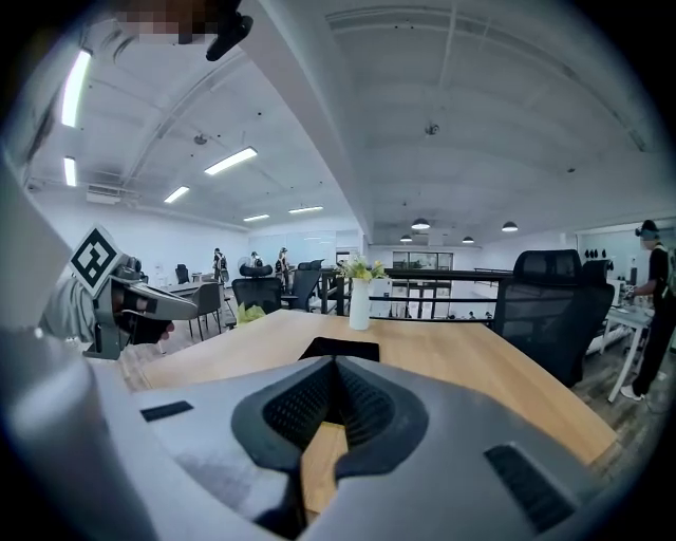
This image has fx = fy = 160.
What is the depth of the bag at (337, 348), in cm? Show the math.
Actual size: about 24.8 cm
Opposite edges: (306, 348), (378, 349)
Size in the image = sqrt((378 - 306)^2 + (349 - 348)^2) = 72 px
Depth = focal length * actual size / size in the image = 160 * 24.8 / 72 = 55.1 cm
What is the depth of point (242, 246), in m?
6.00
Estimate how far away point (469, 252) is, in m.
5.39
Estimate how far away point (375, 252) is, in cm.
622.2
